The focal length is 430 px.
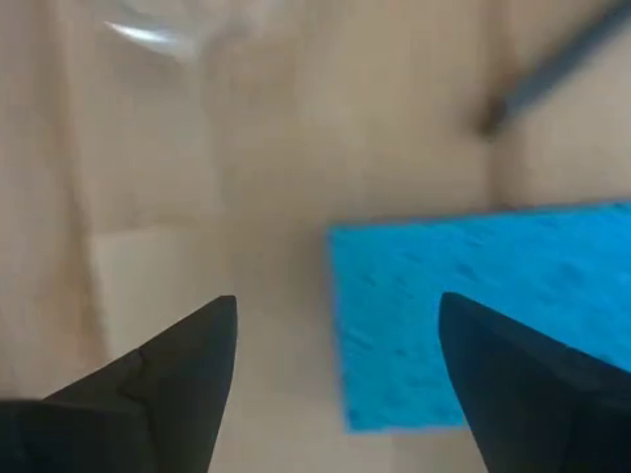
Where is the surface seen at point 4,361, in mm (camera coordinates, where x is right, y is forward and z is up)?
(-109, 144, -44)

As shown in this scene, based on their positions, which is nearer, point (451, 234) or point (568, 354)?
point (568, 354)

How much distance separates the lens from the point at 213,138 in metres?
0.133

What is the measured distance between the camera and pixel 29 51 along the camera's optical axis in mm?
130

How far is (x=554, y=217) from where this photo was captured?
122 millimetres

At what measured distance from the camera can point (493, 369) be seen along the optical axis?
0.082m

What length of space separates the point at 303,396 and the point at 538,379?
90 millimetres

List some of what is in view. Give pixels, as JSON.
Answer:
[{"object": "blue sponge", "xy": [515, 309]}]

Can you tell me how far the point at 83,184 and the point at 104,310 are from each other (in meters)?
0.042

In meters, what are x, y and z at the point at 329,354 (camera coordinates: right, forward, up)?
(0.004, 0.142, -0.039)

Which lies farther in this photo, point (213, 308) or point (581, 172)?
point (581, 172)

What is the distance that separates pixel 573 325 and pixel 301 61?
0.113m

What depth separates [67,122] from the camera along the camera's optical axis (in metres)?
0.133

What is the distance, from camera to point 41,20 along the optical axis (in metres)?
0.128

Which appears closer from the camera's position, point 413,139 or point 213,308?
point 213,308

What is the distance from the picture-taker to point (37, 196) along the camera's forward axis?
13.6 cm

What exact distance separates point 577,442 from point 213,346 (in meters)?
0.062

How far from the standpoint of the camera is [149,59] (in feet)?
0.426
